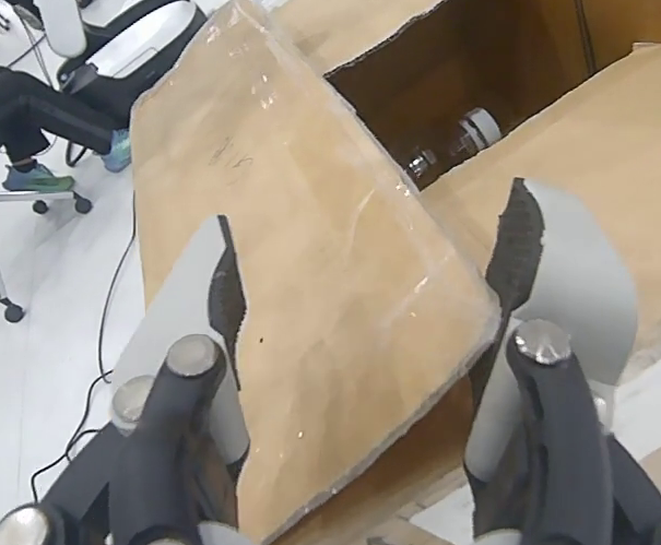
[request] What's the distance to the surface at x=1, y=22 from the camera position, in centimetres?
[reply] 426.2
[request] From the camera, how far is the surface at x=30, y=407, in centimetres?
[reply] 160.6
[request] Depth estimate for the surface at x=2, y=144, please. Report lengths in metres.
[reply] 1.897
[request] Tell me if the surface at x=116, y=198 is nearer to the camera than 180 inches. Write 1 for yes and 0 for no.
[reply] 1
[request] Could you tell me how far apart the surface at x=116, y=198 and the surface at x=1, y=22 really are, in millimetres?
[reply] 3417
